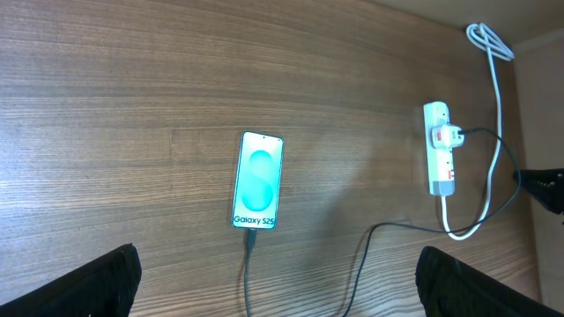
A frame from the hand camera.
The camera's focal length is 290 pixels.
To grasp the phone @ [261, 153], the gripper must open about 69 mm.
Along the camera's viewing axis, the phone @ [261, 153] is 447 mm out.
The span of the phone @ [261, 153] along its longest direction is 145 mm.
